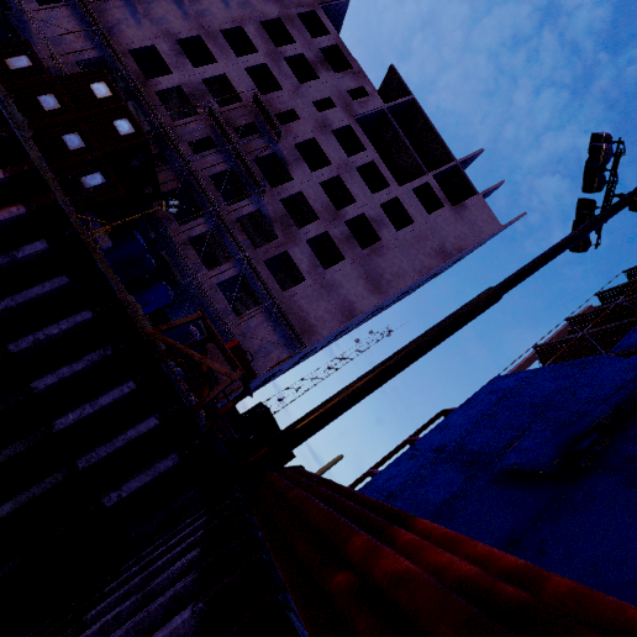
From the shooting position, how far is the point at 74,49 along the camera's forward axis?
32.3 metres

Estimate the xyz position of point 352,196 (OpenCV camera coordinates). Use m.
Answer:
(3.12, -10.66, 35.15)

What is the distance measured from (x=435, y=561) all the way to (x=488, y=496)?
13.3m

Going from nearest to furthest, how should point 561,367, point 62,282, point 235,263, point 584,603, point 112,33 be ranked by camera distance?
point 584,603
point 62,282
point 561,367
point 235,263
point 112,33

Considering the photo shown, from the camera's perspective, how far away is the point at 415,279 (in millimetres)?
34260

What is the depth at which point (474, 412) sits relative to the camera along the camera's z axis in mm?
20653

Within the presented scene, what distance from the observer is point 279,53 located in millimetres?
37159

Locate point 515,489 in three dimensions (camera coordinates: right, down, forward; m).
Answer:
(6.30, 5.46, 11.93)

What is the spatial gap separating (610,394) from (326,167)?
28747mm

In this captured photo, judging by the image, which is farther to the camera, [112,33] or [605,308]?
[112,33]

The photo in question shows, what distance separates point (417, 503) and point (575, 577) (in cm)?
780

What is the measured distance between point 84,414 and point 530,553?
10.2m

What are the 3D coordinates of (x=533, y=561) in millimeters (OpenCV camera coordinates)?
(5158, 5800, 8834)

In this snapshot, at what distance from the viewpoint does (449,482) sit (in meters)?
15.1

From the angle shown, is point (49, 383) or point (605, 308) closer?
point (49, 383)

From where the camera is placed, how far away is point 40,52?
1245 inches

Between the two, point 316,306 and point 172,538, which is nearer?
point 172,538

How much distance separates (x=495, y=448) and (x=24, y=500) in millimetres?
15450

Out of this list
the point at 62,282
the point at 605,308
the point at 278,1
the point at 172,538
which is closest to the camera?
the point at 172,538

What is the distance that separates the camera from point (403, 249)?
34.8 metres

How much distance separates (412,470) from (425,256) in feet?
71.3

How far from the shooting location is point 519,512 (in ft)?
35.3

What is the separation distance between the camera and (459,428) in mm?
19790
